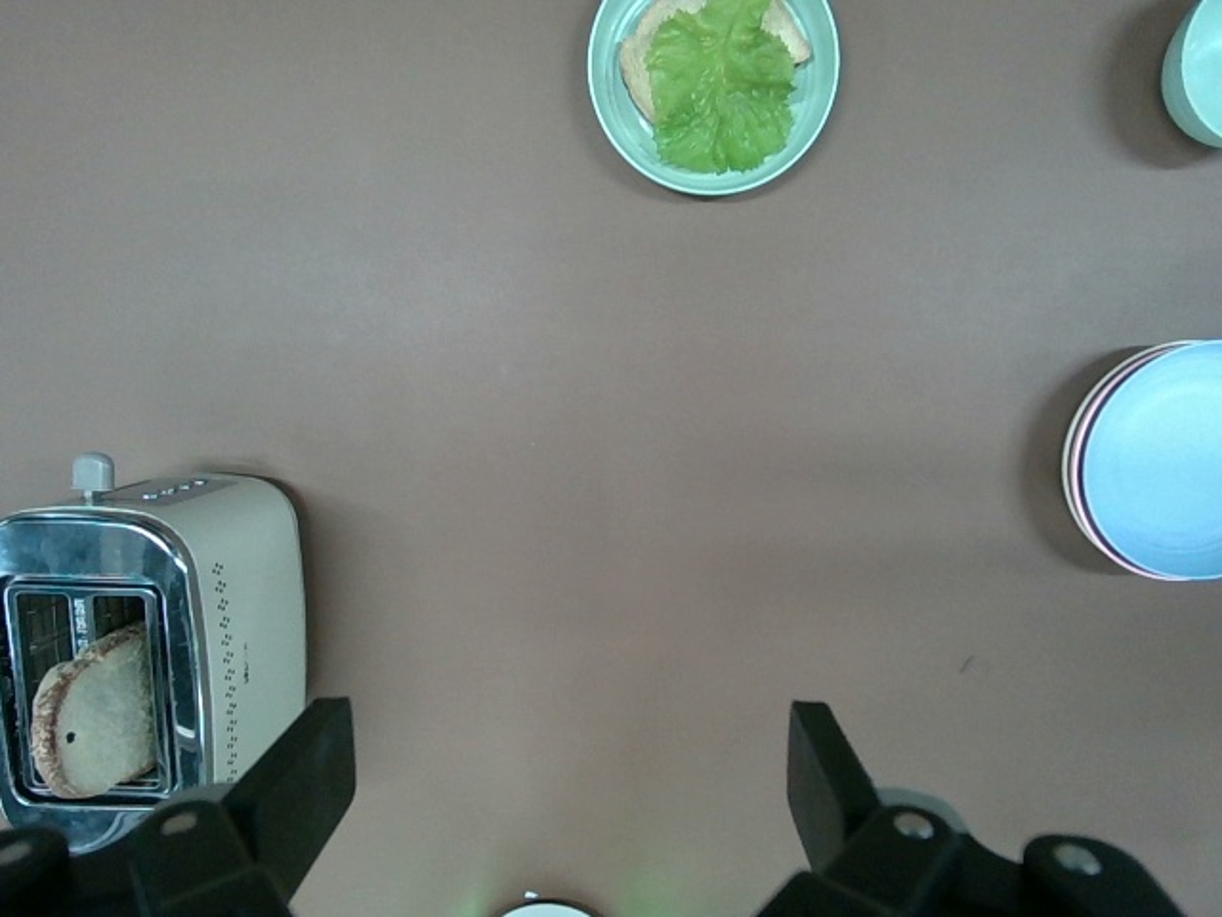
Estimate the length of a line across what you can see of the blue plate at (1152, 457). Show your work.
Actual size ≈ 17.6 cm
Edges: (1151, 362), (1151, 570)
Size in pixels = 570 − 362 = 208 px
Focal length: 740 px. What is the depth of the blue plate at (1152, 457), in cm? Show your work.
Distance from the camera = focal length × actual size ÷ size in pixels = 740 × 17.6 ÷ 208 = 62.6 cm
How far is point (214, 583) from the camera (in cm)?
51.6
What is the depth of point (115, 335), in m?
0.639
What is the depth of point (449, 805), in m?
0.698
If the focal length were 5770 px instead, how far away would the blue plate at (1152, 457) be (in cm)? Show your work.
Distance from the camera = focal length × actual size ÷ size in pixels = 5770 × 17.6 ÷ 208 = 488.2 cm
